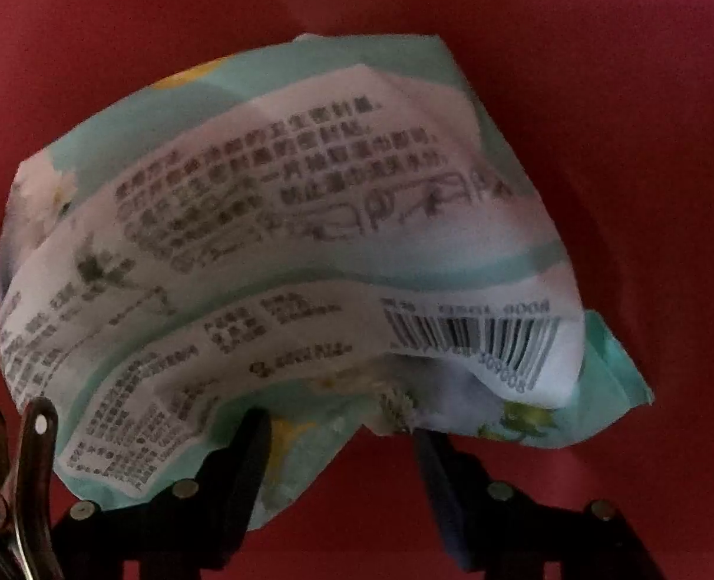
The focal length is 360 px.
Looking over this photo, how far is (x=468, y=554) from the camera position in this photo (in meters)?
0.057

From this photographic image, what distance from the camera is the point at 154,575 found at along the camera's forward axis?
42 millimetres

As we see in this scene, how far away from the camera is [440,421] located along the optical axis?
95 mm

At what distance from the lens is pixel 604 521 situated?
55 mm

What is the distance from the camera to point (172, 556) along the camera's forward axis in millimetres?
48

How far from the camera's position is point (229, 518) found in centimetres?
6.8

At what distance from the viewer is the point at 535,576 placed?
0.146 ft

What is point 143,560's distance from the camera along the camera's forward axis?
1.77 inches
